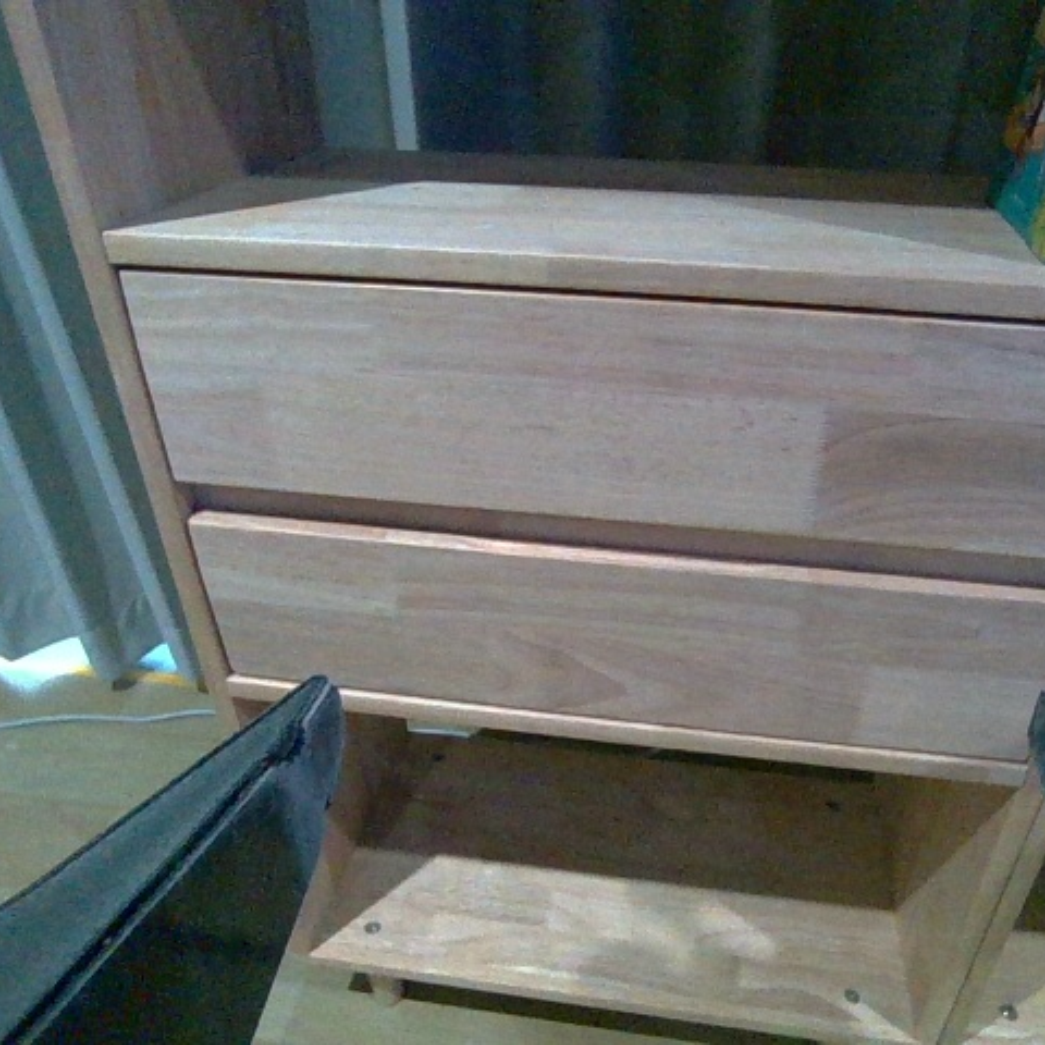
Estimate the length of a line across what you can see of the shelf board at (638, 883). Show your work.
Actual span ≈ 54.4 cm
Opposite edges: (358, 853), (892, 912)
Span in the image = sqrt((892 - 358)^2 + (912 - 853)^2) = 537 px
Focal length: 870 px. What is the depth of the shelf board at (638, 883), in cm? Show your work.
Depth = focal length * actual span / span in the image = 870 * 54.4 / 537 = 88.1 cm
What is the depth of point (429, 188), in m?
0.57
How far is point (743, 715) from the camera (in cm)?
55.7
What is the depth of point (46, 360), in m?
1.00
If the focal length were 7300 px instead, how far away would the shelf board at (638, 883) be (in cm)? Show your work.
Depth = focal length * actual span / span in the image = 7300 * 54.4 / 537 = 739.5 cm
